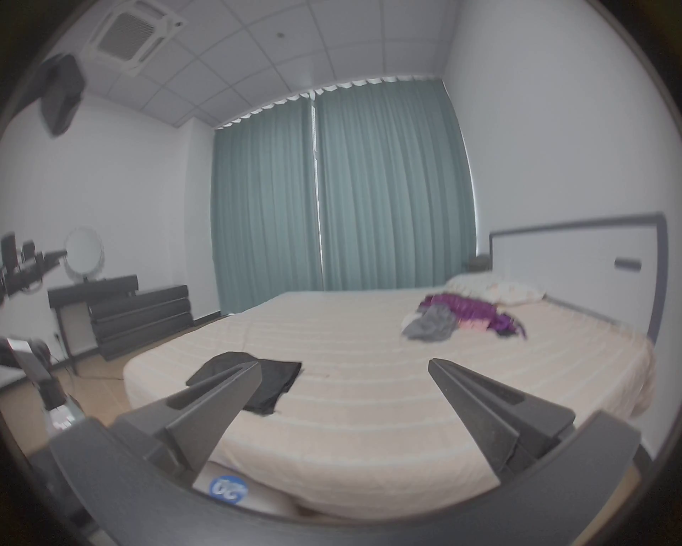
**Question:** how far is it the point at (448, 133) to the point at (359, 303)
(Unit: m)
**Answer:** 2.057 meters.

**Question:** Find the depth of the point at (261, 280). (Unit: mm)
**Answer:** 2213 millimeters.

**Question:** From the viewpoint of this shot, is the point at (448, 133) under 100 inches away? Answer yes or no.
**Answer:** Yes.

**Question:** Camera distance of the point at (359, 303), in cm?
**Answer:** 125.1 centimeters.

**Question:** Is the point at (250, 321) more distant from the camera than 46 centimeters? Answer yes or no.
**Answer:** Yes.

